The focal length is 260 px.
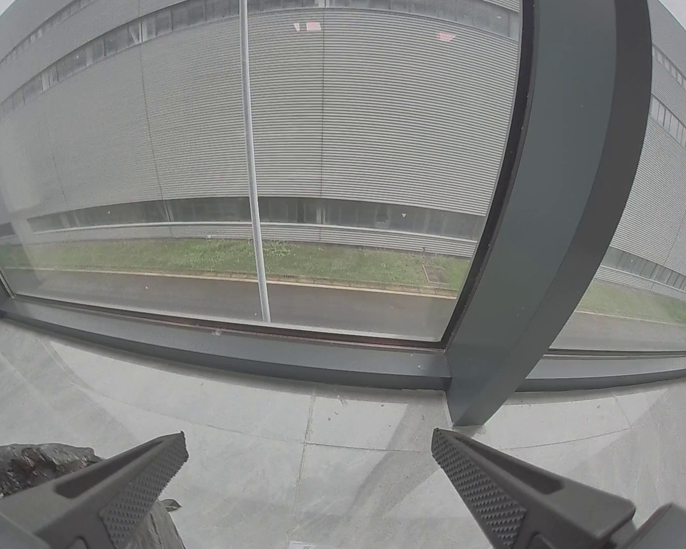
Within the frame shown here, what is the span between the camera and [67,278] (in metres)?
0.445

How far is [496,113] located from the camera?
315 mm

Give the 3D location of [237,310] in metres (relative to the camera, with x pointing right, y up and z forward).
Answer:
(-0.207, -0.071, 0.488)

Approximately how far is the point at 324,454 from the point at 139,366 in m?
0.426

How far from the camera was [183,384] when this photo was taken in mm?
425

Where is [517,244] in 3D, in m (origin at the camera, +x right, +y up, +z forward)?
(0.239, 0.044, 0.333)

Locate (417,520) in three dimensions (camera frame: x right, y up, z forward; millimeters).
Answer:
(123, -348, 283)

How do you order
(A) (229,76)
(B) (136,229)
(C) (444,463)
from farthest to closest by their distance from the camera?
(B) (136,229), (A) (229,76), (C) (444,463)

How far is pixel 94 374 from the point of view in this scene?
0.390 m

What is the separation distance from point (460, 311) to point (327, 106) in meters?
0.399

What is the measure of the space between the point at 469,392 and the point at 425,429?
10.2 centimetres

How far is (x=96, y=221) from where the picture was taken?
37.7 centimetres

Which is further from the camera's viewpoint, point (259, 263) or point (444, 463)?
point (259, 263)

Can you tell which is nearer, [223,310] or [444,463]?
[444,463]

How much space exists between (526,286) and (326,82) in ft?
1.168

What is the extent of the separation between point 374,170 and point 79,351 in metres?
0.752

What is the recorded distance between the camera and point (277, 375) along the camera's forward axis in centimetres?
46.8

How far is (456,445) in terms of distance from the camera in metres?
0.078

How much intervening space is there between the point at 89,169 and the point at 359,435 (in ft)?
2.202

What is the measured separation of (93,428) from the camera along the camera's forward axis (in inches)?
11.75

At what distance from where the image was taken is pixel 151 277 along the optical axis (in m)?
0.446

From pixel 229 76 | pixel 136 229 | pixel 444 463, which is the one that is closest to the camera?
pixel 444 463

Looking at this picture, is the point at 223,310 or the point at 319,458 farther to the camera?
the point at 223,310
